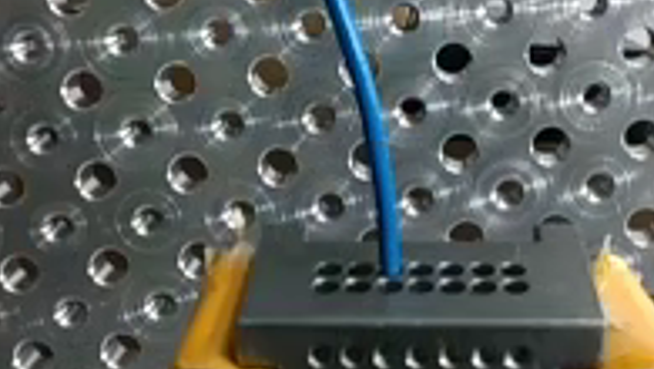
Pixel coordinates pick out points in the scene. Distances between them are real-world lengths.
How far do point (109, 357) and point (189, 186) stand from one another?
0.04 m

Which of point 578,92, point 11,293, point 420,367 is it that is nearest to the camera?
point 420,367

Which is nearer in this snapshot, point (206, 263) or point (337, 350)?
point (337, 350)

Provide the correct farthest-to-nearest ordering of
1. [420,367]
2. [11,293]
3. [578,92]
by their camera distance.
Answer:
[11,293] → [578,92] → [420,367]

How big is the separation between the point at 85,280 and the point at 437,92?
90 mm

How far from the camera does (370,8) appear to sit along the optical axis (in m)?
0.21

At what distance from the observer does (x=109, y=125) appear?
224 mm

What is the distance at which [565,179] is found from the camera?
0.718ft

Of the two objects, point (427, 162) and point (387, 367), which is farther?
point (427, 162)

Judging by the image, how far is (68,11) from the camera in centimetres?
21.9

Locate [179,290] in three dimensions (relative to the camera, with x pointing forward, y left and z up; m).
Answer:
(0.232, 0.033, -0.024)

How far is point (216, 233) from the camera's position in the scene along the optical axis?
0.23 m

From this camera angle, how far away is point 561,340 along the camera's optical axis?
103 millimetres

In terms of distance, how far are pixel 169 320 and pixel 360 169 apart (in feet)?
0.18

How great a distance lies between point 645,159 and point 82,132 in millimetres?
123

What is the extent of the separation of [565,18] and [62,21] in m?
0.11

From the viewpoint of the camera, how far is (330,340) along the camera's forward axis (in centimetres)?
10.5

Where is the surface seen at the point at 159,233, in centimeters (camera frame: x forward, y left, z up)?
(22.9, 3.7, -1.1)

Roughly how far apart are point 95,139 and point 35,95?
16 millimetres

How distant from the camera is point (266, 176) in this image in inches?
8.85

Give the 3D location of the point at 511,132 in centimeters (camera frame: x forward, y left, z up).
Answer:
(21.7, -4.0, 1.1)

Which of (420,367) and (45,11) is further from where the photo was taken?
(45,11)

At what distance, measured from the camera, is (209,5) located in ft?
0.71
